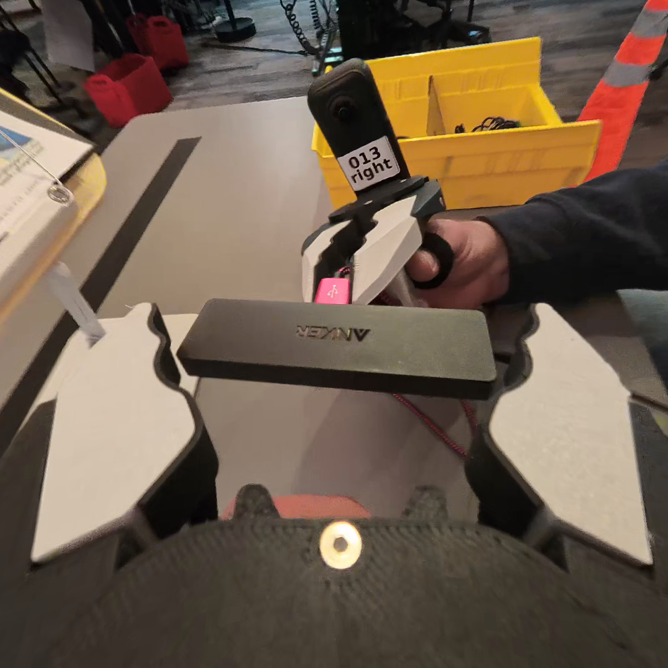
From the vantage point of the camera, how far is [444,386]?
4.20 inches

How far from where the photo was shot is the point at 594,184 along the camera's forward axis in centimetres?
27.2

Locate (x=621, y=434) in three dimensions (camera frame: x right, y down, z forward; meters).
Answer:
(0.060, 0.021, 0.069)

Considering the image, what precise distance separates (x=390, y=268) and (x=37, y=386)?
41.5 cm

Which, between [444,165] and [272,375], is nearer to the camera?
[272,375]

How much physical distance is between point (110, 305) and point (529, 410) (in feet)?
1.53

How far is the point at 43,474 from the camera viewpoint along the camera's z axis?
0.216ft

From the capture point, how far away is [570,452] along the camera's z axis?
0.216 feet

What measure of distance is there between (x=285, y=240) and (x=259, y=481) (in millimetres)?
280

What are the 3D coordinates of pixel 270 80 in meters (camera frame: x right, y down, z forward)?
(-0.461, -1.887, 2.357)

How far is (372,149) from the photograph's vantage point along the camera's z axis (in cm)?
23.0

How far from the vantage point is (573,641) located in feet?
0.14

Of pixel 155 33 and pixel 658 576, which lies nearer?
pixel 658 576

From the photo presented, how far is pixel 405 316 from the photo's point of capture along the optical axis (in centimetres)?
11.9

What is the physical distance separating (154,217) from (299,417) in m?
0.39

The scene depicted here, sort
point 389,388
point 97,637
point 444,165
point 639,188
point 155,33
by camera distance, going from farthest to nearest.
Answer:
point 155,33, point 444,165, point 639,188, point 389,388, point 97,637

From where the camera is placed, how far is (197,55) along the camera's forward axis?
2.83 metres

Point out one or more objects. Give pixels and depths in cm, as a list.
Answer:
- yellow bin (504, 150): 32.4 cm
- black usb hub (337, 347): 11.3 cm
